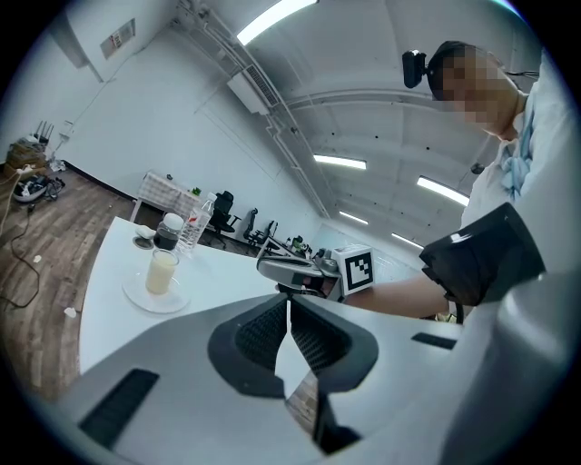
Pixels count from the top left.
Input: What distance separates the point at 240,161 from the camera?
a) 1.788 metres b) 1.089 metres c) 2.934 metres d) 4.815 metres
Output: c)
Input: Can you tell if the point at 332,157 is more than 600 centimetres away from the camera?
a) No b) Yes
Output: a)
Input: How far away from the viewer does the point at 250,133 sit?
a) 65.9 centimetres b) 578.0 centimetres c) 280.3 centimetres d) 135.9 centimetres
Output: c)
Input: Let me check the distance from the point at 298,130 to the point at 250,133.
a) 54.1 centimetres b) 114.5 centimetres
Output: b)
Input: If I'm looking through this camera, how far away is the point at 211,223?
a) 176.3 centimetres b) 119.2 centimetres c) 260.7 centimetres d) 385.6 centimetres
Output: c)
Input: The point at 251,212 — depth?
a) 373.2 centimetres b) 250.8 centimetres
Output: a)
